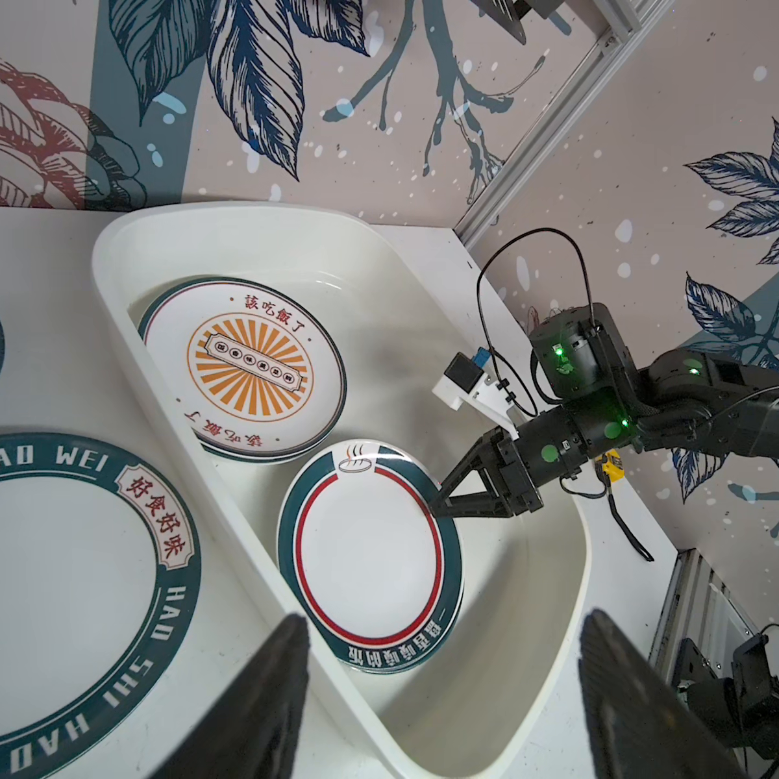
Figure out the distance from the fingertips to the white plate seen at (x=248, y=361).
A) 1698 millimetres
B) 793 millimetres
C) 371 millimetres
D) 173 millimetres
C

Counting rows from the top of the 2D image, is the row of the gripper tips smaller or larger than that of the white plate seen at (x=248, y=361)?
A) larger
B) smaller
A

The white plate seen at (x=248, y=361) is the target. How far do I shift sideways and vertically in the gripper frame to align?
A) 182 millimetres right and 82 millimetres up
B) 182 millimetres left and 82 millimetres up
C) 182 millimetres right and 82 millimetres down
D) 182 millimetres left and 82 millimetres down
D

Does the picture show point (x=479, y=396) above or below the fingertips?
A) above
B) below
A

